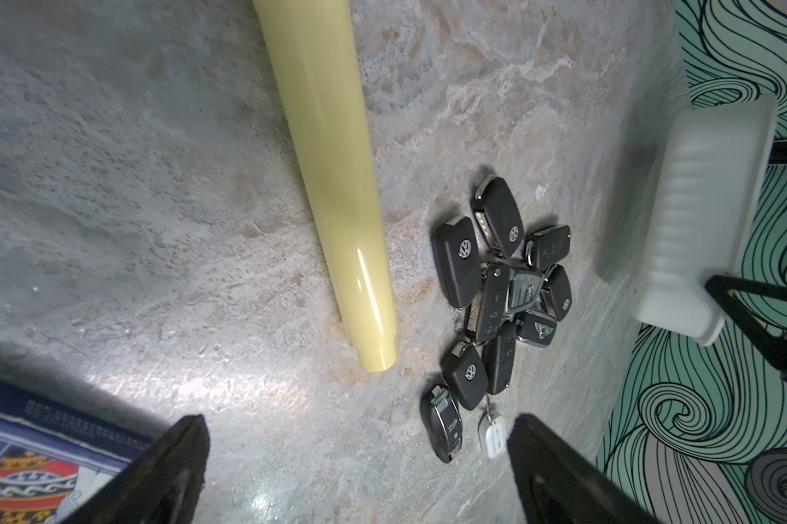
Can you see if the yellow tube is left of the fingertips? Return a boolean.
True
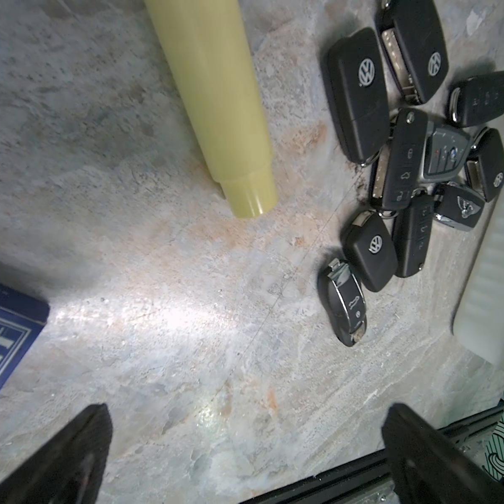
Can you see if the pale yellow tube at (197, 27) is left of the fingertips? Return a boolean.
True
